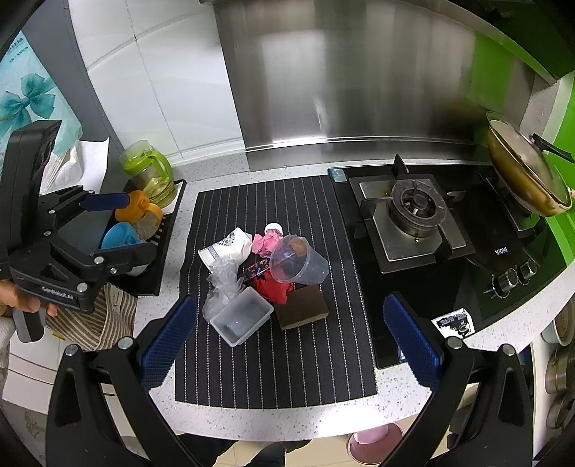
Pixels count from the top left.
Query: I'm checking: the spot at pixel 211,332 further than 230 mm from the camera? (Y/N)
Result: Y
Query: I'm checking: the spot at pixel 427,72 further than 200 mm from the camera? (Y/N)
Result: Y
Query: I'm checking: the spot at pixel 332,423 further than 350 mm from the camera? (Y/N)
Result: N
Query: I'm checking: the spot at pixel 345,262 further than 900 mm from the camera? (Y/N)
Result: N
Query: I'm checking: the spot at pixel 285,103 further than 300 mm from the camera? (Y/N)
Result: Y
